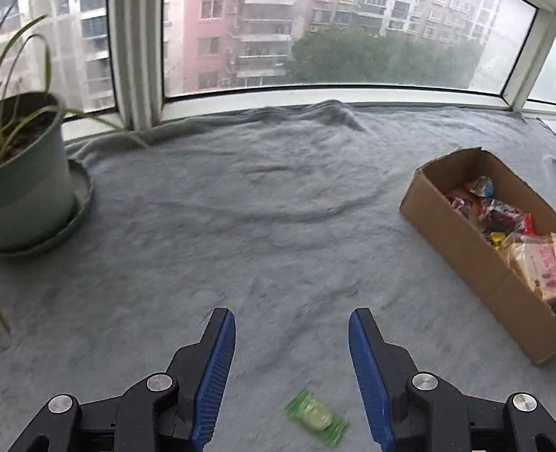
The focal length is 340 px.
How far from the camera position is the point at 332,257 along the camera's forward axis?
1.096 ft

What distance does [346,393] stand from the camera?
24.3 centimetres

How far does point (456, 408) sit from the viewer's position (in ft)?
0.205

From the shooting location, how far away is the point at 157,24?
0.352 m

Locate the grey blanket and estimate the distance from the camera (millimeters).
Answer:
(242,238), 337 millimeters

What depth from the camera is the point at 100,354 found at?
0.236 meters

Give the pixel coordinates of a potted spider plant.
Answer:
(15, 188)

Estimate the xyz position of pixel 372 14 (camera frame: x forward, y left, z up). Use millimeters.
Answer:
(478, -155, 353)

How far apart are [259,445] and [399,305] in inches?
7.09

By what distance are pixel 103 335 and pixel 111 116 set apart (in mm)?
316

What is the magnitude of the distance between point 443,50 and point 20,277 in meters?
0.788

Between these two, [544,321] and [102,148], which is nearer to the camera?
[544,321]

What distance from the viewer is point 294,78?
524 mm

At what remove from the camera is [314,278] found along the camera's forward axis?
0.314 metres

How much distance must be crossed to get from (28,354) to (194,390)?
249mm

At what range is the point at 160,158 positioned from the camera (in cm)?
40.6

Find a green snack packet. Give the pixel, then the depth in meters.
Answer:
[316,417], 0.226 meters

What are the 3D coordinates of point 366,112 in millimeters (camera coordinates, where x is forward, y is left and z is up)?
(555, -151, 195)

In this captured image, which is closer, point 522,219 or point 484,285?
point 484,285

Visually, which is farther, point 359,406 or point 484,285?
point 484,285

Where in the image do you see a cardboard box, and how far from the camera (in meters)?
[459,242], 0.319 meters
